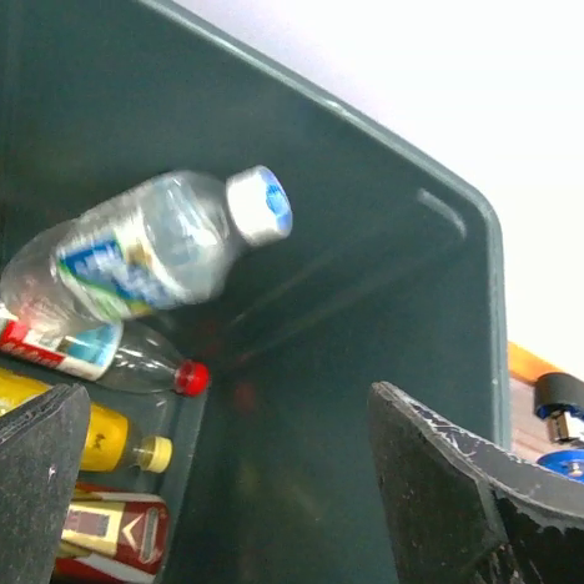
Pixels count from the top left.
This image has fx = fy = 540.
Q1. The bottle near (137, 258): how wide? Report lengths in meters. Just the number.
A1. 0.068

